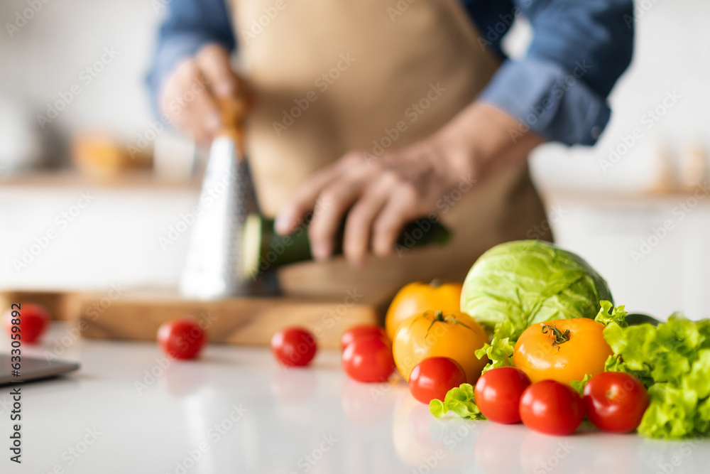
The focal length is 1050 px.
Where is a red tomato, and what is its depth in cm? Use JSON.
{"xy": [615, 401], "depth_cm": 66.9}
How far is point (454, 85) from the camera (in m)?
1.282
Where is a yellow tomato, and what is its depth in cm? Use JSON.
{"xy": [561, 350], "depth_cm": 70.2}
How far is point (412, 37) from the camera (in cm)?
126.3
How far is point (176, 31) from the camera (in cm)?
135.1
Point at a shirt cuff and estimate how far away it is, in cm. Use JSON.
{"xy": [549, 100], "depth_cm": 108.9}
